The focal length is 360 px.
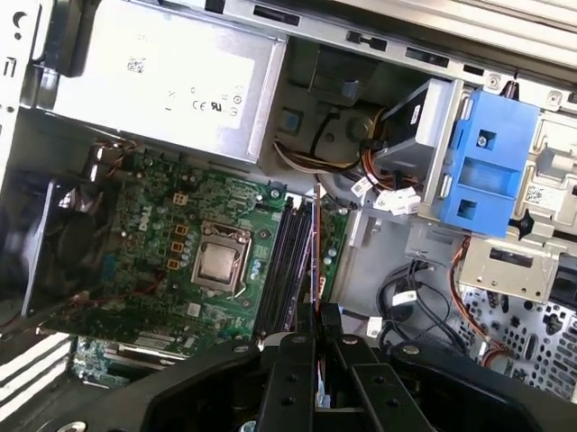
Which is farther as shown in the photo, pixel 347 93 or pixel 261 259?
pixel 261 259

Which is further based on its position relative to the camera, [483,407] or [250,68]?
[250,68]

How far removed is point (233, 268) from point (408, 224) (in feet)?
0.635

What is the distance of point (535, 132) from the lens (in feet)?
0.726

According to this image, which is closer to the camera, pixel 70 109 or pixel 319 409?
pixel 319 409

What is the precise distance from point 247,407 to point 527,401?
73mm

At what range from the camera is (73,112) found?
0.216m

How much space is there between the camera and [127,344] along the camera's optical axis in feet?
0.981

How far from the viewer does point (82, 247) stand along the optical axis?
0.913 feet

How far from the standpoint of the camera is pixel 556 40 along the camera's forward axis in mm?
204

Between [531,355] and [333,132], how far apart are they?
263 mm

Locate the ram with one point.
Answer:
(316, 252)

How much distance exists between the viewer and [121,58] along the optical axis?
214 millimetres

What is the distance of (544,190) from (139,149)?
13.74 inches

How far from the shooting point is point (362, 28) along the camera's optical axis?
20.7 centimetres

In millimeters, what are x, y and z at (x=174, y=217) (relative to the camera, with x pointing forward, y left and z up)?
(364, 117, 3)

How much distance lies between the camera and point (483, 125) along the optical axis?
211mm

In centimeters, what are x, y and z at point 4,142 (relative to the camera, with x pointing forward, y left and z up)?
(20.2, 16.3, 4.4)
